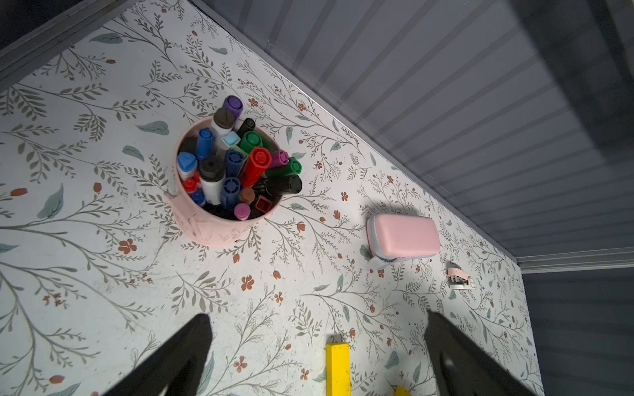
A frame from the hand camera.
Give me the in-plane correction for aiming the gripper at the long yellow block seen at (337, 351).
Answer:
Right: 2.8 cm and down: 20.9 cm.
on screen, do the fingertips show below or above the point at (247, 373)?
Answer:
Above.
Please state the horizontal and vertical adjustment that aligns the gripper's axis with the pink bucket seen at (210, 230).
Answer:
Left: 9.3 cm and down: 2.3 cm.
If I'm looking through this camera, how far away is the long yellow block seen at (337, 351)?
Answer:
28.8 cm.
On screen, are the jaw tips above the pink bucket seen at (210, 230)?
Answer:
No.
